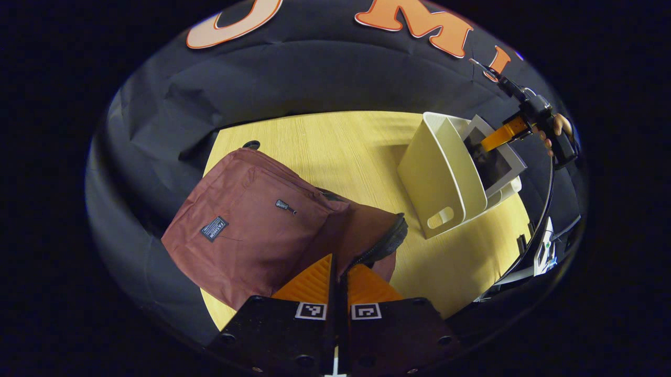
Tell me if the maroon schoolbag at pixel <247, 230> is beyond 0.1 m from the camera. yep
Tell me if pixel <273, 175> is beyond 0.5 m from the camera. nope
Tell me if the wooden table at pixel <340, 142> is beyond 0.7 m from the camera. nope
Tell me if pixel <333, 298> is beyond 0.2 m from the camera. nope
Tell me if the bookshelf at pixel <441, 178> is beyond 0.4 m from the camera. nope
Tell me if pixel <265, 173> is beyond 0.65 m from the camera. nope
